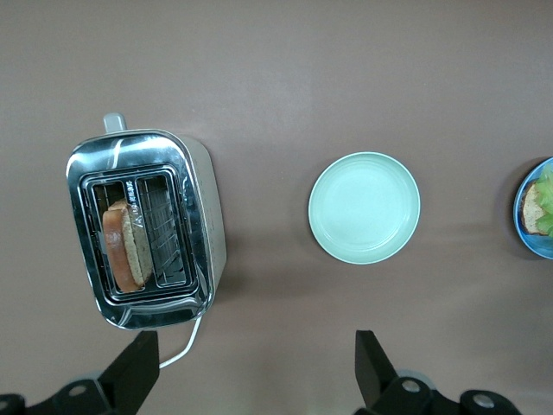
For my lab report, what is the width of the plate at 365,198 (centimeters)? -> roughly 20 centimeters
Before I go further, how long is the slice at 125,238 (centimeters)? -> roughly 11 centimeters
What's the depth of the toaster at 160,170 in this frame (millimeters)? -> roughly 395 millimeters
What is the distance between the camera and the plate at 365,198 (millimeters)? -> roughly 598 millimeters
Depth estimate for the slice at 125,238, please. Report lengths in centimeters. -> roughly 37 centimeters
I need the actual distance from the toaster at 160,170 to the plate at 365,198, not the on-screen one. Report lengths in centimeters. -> roughly 36 centimeters
